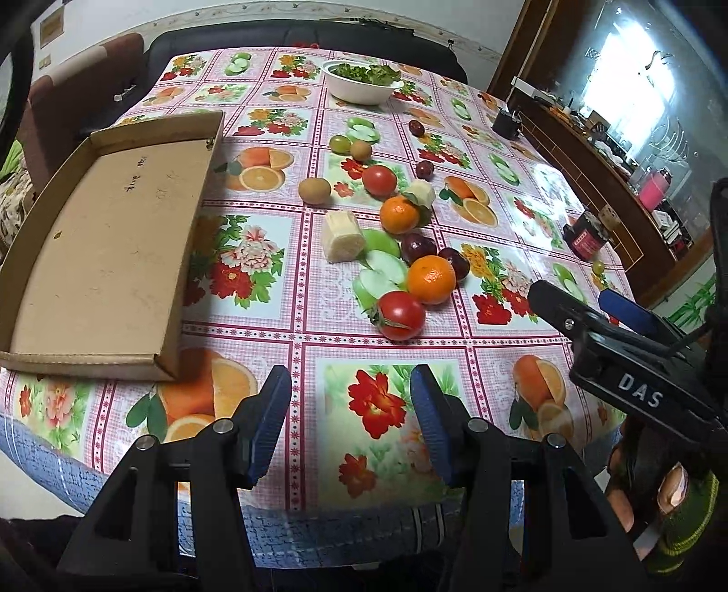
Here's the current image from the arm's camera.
Q1. Planning a pinch grasp on the orange located at (431, 276): how wide is it, in centimeters? No need to be exact. Number only.
A1. 4

Q2. Find the depth of the orange located at (431, 276). In centimeters, please. No need to be exact. Number only.
A2. 19

